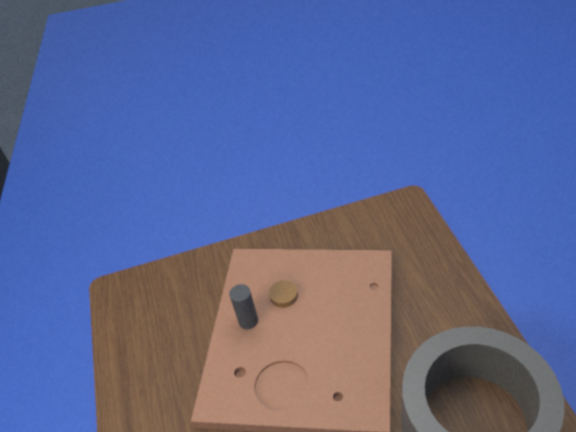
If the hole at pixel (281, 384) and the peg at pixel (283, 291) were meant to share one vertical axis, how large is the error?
9 centimeters
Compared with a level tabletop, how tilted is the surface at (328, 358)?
0 degrees
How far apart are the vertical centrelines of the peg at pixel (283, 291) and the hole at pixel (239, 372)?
8 centimeters
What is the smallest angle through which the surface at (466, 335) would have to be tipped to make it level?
0 degrees
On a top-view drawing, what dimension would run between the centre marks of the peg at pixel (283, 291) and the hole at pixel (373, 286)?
8 centimeters
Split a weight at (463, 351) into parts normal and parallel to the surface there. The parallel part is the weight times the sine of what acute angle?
90 degrees
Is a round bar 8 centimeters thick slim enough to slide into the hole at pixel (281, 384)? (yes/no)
No
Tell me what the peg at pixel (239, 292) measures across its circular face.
2 centimeters
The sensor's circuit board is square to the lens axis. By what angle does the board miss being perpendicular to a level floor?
45 degrees
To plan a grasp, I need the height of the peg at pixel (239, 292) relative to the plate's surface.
4 centimeters
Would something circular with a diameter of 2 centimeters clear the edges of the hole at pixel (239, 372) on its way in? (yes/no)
No
